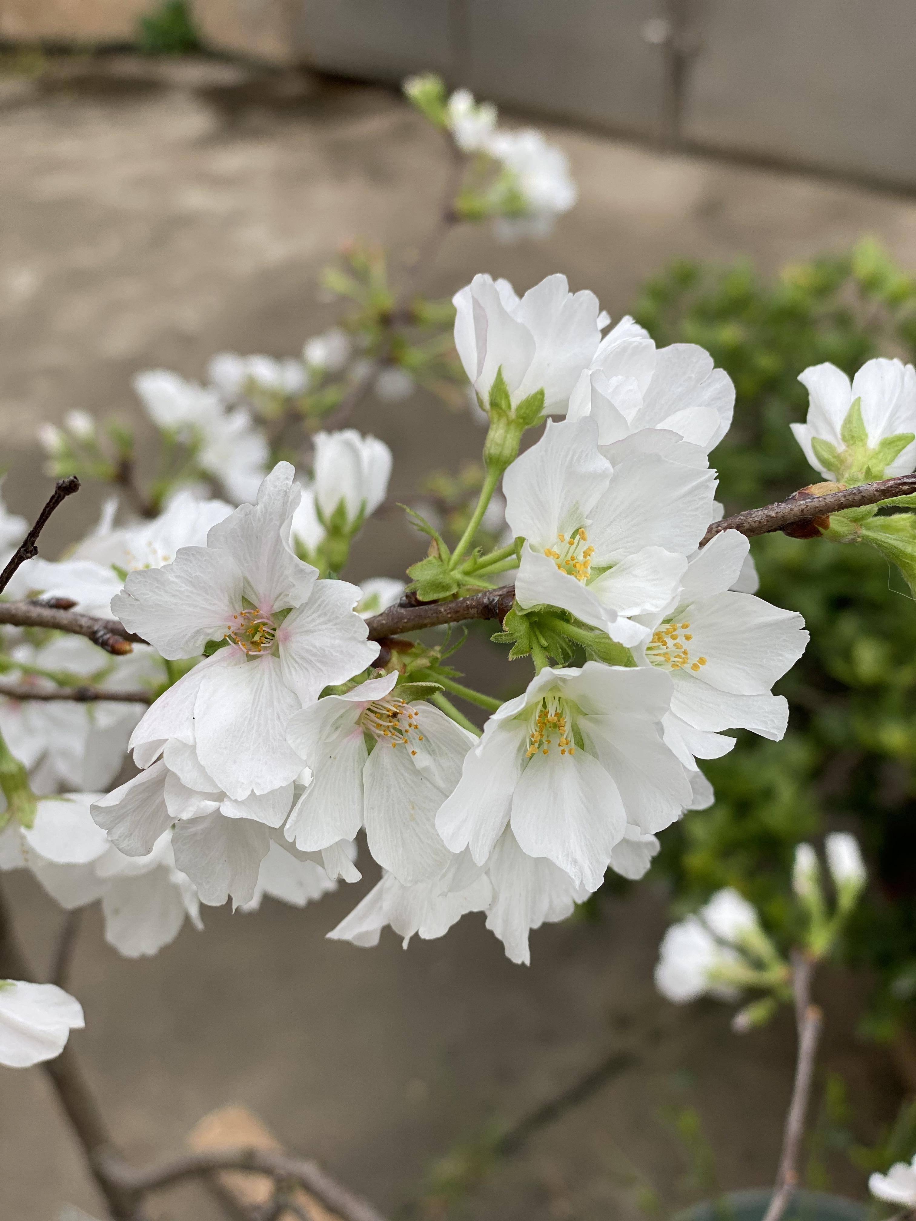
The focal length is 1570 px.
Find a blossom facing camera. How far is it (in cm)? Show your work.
Position in the image: (255, 636)
Opposite edges: (231, 797), (280, 463)
Span in pixels = √((280 - 231)² + (797 - 463)²) = 338 px
Physical span ≈ 3.9 cm
Distance from the camera = focal length × physical span / span in pixels = 1570 × 3.9 / 338 = 18.1 cm
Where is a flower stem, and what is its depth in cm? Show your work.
Position in the image: (475, 517)
Opposite edges: (452, 568), (497, 470)
Span in pixels = √((497 - 452)² + (568 - 470)²) = 108 px
Physical span ≈ 1.4 cm
Distance from the camera = focal length × physical span / span in pixels = 1570 × 1.4 / 108 = 20.4 cm
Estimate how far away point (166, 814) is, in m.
0.183
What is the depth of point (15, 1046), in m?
0.195
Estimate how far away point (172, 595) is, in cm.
18.0
